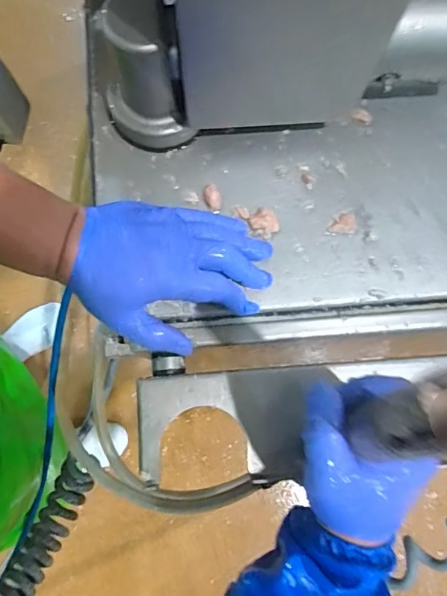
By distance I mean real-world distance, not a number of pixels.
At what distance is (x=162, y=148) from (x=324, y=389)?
0.843 feet

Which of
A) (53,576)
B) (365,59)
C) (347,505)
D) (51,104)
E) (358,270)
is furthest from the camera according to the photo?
(51,104)

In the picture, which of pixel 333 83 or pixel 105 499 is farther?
pixel 105 499

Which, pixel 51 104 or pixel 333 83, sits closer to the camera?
pixel 333 83

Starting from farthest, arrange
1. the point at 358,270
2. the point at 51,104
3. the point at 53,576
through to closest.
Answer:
1. the point at 51,104
2. the point at 53,576
3. the point at 358,270

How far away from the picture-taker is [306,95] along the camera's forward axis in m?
0.362

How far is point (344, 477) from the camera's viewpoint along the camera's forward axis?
0.265 metres

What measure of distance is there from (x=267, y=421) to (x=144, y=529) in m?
0.932

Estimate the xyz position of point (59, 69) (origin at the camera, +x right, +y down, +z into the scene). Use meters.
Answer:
(-0.503, -0.703, 1.390)

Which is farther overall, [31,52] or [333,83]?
[31,52]

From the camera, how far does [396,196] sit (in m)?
0.410

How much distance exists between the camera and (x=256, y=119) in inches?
14.95

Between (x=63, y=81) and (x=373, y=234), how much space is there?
4.240ft

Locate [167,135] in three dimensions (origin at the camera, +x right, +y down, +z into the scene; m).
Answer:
(-0.048, -0.141, 0.393)

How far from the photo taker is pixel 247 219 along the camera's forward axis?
1.302 feet

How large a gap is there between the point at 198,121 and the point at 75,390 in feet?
3.228

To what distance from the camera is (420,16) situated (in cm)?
32.1

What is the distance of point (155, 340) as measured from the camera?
14.16 inches

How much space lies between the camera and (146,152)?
0.407 m

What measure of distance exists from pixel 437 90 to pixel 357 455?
35.5 centimetres

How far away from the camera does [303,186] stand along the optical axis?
0.407m

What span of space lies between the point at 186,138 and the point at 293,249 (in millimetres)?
137

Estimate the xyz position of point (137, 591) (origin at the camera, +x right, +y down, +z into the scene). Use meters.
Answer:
(-0.223, 0.768, 1.183)
